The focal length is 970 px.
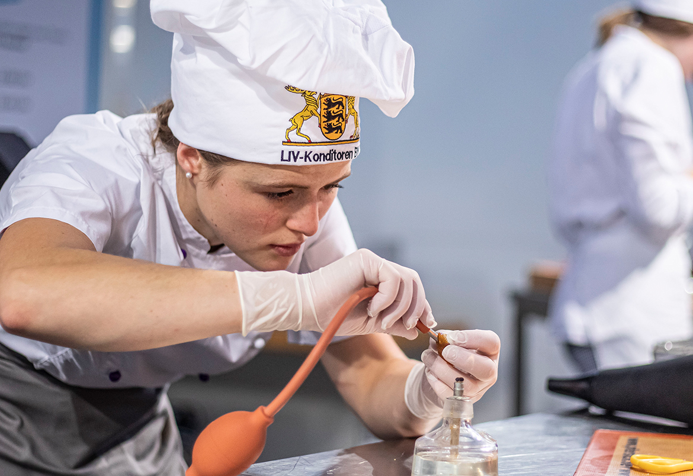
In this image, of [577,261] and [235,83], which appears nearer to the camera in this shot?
[235,83]

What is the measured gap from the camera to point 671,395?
1.20 metres

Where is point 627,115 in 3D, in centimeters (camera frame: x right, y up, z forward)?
(68, 30, 231)

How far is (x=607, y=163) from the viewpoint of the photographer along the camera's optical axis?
244 cm

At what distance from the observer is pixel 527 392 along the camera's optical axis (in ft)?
13.6

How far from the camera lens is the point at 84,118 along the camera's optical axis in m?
1.29

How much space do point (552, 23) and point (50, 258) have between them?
3580 millimetres

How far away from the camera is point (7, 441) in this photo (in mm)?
1270

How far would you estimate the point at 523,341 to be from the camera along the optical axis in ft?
11.7

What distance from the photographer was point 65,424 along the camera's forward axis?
1315 mm

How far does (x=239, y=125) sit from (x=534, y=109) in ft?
11.0

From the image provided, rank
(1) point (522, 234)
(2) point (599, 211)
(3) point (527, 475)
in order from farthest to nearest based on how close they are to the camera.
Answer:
(1) point (522, 234), (2) point (599, 211), (3) point (527, 475)

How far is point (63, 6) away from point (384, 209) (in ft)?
6.20

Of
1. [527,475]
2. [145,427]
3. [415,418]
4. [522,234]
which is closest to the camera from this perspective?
[527,475]

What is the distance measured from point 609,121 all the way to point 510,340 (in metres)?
2.22

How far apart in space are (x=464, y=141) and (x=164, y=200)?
325 cm

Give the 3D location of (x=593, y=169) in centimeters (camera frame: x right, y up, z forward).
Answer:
(64, 18, 249)

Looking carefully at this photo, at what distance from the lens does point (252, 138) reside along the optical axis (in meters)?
1.12

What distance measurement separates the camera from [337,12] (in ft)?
3.54

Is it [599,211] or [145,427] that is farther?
[599,211]

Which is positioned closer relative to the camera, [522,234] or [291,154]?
[291,154]

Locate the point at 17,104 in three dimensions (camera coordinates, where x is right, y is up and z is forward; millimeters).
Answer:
(-1567, 638, 4715)

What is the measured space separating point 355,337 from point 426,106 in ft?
10.6
